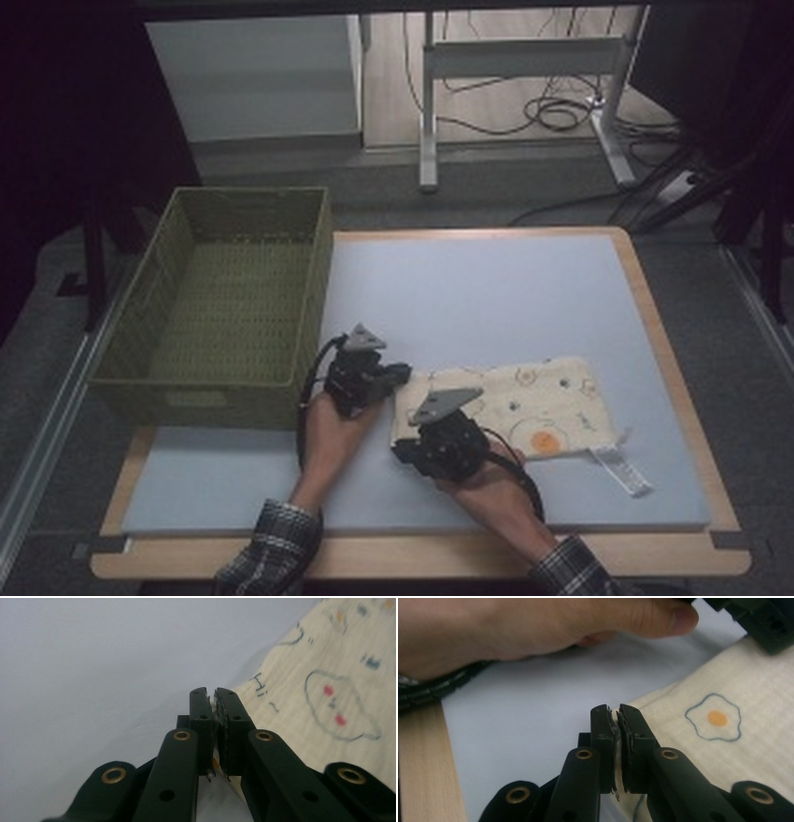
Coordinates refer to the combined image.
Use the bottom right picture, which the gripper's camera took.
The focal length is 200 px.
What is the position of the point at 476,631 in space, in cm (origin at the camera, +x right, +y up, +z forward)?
(-6.4, 4.2, 10.9)

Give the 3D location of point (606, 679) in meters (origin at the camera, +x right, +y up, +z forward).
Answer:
(0.008, 0.021, 0.145)

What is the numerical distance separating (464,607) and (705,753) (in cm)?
13.6

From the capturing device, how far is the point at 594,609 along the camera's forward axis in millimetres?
101

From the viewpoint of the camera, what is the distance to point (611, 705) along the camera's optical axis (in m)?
0.130

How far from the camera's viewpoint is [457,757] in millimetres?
128

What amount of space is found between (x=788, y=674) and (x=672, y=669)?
0.060 m

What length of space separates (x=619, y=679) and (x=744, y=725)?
78 millimetres

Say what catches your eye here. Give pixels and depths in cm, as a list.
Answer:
- cloth (725,738): 9.2 cm

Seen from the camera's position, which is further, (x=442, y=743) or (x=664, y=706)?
(x=442, y=743)

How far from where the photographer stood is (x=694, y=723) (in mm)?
97

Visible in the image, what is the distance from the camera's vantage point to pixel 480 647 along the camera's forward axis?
121 mm

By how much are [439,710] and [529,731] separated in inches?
3.00

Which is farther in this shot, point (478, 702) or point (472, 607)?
point (478, 702)

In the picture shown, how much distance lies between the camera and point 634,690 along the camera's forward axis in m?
0.138

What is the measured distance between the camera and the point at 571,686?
14.4cm

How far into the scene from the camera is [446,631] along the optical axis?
0.108m
